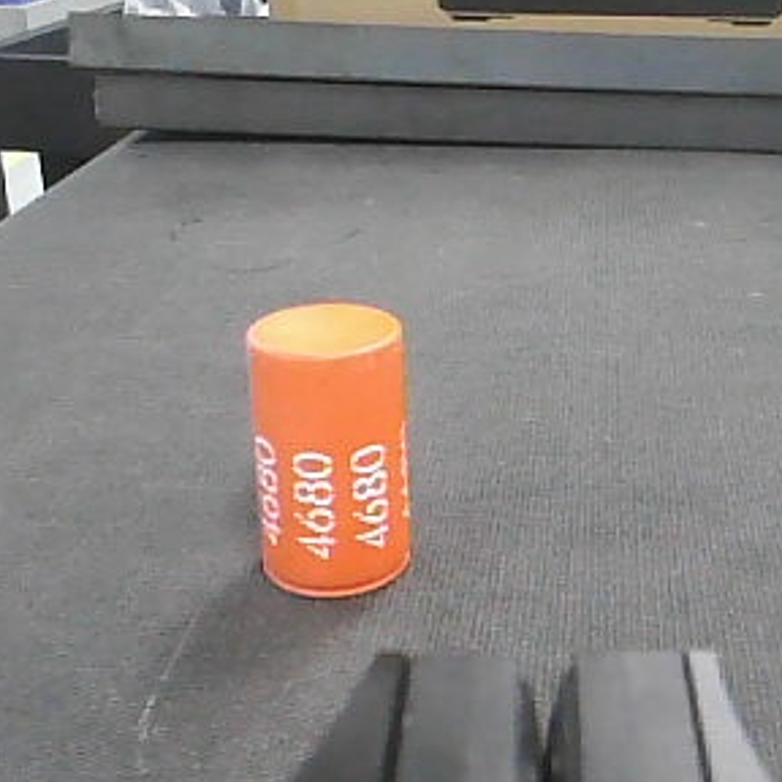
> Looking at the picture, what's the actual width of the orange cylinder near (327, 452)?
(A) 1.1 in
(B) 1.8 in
B
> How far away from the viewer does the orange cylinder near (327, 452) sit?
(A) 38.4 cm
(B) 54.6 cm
A
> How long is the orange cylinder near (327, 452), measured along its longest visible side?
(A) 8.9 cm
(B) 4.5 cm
A
